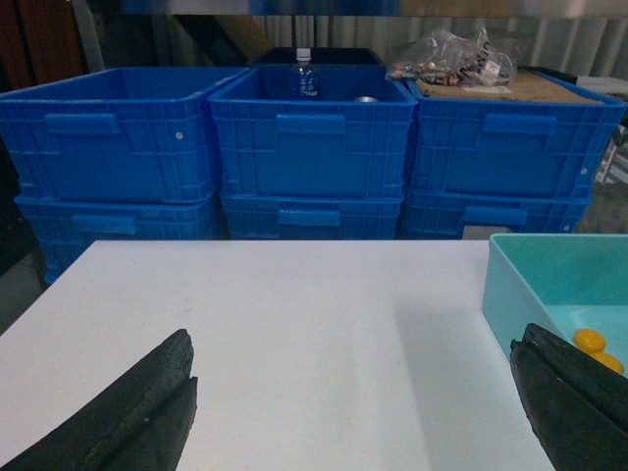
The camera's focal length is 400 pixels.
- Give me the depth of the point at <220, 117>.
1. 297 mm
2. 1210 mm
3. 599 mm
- 3.
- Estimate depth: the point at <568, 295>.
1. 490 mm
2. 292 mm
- 1.
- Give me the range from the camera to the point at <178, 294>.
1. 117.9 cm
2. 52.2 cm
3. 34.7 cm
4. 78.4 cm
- 2.
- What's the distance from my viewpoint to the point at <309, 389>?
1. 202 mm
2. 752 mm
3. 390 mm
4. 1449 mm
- 3.
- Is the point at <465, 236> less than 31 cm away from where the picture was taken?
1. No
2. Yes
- 1.
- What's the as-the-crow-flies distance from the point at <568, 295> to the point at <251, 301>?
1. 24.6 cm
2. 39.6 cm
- 2.
